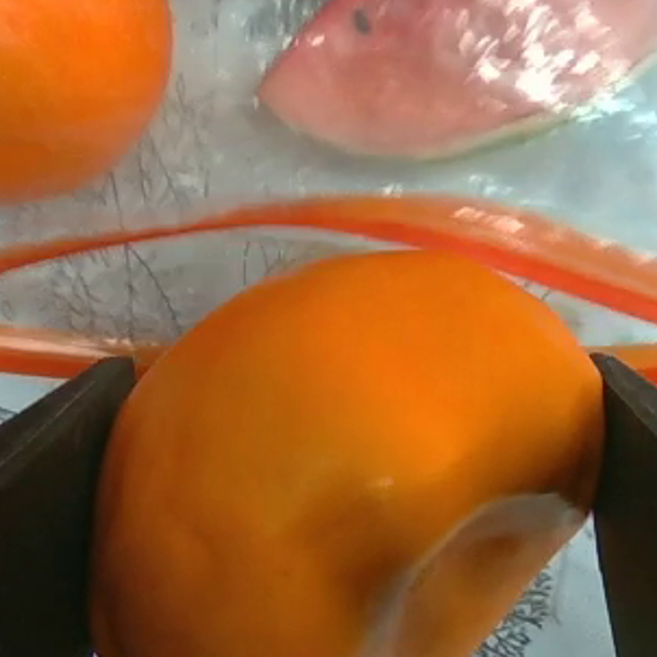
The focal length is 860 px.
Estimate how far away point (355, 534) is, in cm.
9.7
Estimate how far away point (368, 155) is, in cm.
22.7
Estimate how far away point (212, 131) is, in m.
0.223
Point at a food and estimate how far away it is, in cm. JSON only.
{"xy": [346, 470], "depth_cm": 9.7}
